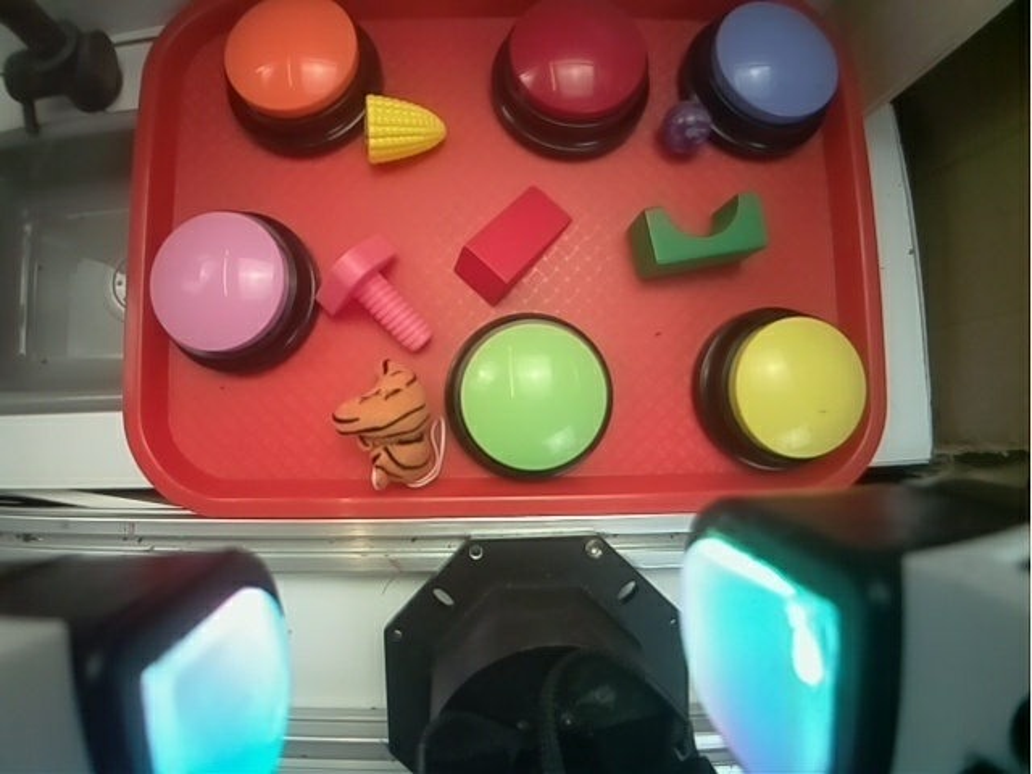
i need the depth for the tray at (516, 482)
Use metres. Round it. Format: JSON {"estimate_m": 0.28}
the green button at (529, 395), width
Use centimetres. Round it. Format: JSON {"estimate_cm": 8}
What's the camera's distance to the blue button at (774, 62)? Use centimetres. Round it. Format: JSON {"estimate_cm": 26}
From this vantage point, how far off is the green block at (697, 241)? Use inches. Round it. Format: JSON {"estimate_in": 10}
